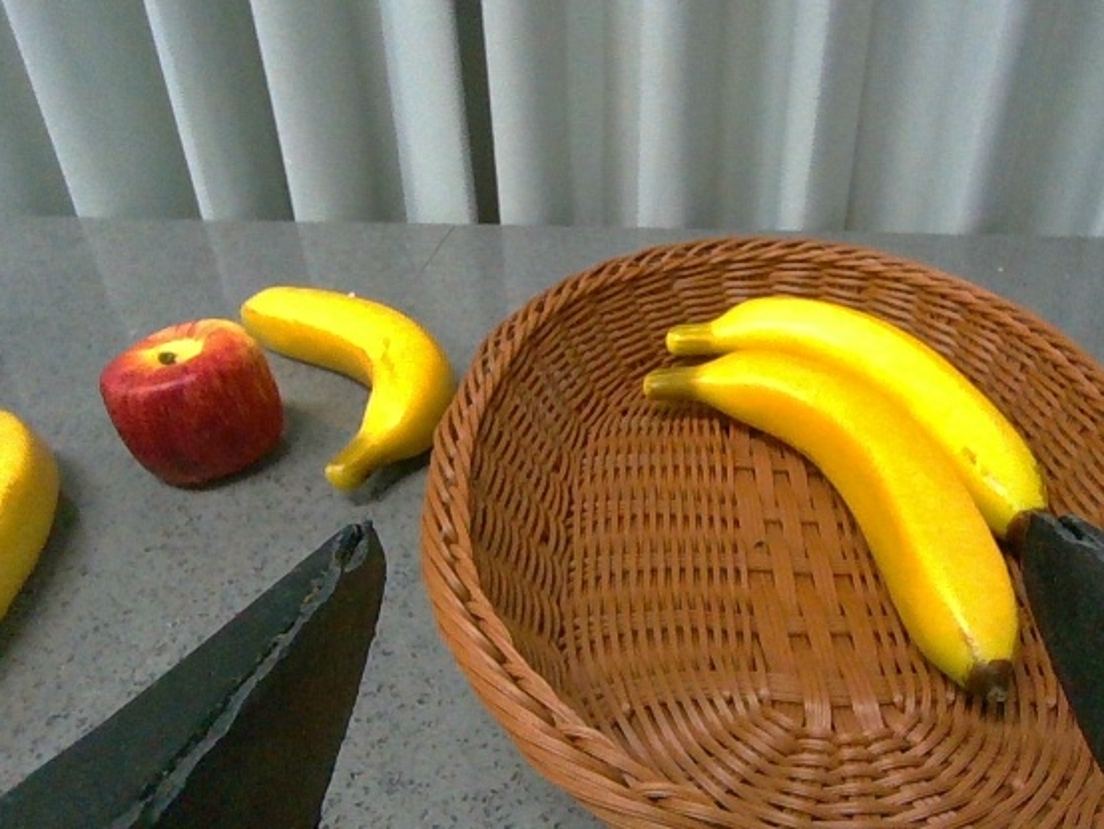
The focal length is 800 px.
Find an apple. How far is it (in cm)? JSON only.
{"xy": [190, 395], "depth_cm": 33.1}
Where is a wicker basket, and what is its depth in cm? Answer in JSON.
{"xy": [660, 600], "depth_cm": 28.2}
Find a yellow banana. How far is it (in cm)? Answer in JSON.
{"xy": [997, 465], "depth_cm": 29.7}
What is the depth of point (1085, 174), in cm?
63.1
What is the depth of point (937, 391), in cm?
33.5
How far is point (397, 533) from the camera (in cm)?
33.1
